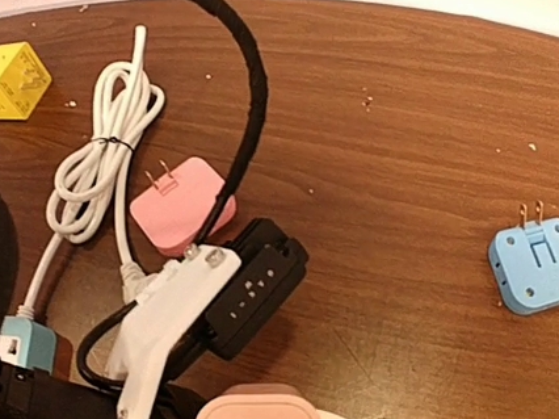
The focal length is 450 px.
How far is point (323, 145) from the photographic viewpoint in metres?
0.332

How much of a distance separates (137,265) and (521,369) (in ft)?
0.848

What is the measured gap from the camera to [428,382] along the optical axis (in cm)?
23.8

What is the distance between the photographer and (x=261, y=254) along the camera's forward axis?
15.9 centimetres

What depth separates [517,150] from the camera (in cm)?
31.3

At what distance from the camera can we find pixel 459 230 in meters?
0.286

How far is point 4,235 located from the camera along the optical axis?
0.078 metres

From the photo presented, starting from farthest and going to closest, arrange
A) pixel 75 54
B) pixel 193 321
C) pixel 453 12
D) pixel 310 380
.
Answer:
pixel 75 54 > pixel 453 12 > pixel 310 380 > pixel 193 321

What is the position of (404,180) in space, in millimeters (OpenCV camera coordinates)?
(89, -21, 310)

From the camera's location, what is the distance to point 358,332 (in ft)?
0.849

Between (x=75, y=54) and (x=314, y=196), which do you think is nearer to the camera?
(x=314, y=196)

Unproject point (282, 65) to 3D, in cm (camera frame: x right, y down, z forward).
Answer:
(0.4, -12.9, 38.4)

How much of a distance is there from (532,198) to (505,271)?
76mm

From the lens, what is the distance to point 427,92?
35.0 centimetres

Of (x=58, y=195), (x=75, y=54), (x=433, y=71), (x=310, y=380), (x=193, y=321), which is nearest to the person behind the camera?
(x=193, y=321)

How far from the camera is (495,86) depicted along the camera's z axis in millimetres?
349

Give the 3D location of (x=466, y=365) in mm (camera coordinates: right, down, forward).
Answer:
(114, 91, 240)

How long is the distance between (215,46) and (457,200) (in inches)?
10.34

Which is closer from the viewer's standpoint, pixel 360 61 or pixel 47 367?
pixel 47 367

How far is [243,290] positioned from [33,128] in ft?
1.138

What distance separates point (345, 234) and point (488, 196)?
0.360 feet

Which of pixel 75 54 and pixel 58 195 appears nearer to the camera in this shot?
pixel 58 195

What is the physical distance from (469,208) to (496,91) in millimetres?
126
